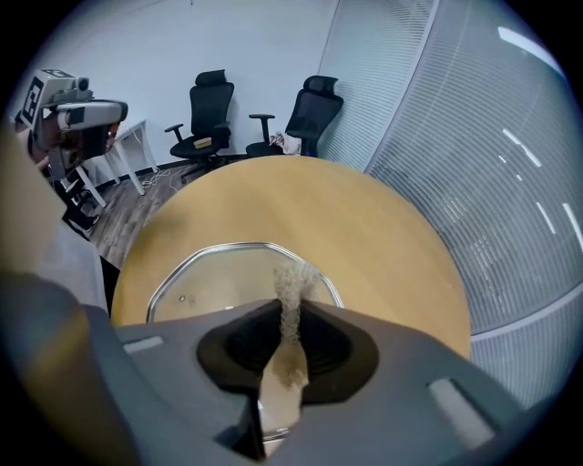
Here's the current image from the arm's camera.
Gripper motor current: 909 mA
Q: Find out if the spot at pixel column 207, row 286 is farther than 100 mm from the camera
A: yes
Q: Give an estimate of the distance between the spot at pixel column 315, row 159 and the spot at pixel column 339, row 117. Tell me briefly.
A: Roughly 811 mm.
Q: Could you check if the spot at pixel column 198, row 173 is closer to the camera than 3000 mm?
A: yes
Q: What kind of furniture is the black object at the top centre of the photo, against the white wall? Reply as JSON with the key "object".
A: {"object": "office chair"}
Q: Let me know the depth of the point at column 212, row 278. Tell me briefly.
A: The depth is 192 mm.
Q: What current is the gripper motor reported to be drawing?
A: 909 mA
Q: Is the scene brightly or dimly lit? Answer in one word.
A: Brightly
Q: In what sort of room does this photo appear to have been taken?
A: An office
